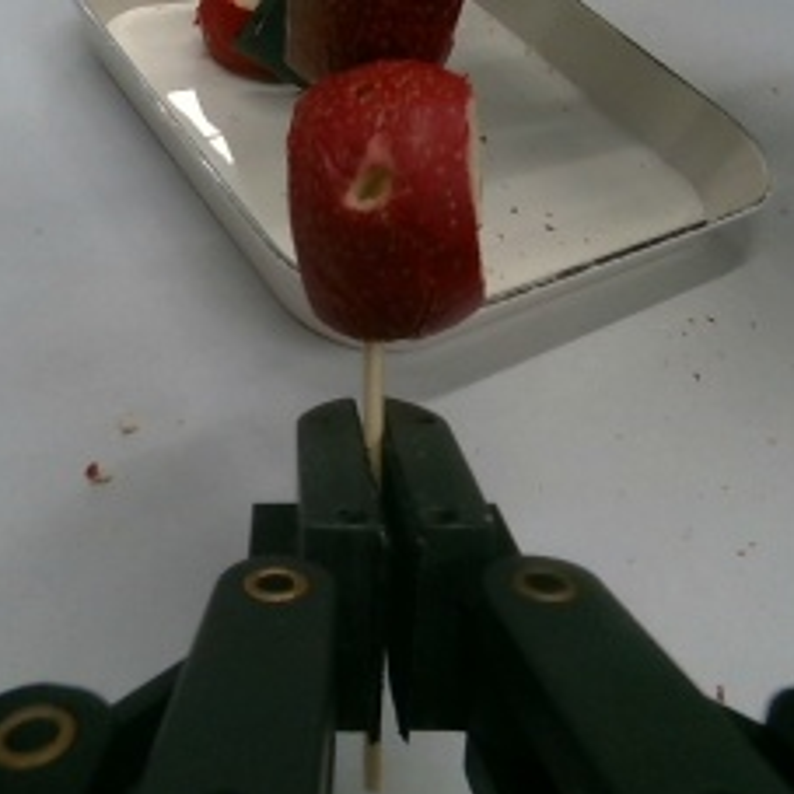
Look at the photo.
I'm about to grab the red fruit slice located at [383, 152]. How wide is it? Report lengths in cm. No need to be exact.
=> Something like 2 centimeters.
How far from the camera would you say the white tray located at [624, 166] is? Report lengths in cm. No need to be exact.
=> It's roughly 21 centimeters from the lens.
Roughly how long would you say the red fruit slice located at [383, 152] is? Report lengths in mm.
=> I'd guess 28 millimeters.
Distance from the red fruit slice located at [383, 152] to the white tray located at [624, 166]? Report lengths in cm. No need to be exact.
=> Around 17 centimeters, point to point.
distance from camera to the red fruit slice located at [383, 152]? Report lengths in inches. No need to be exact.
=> About 3 inches.
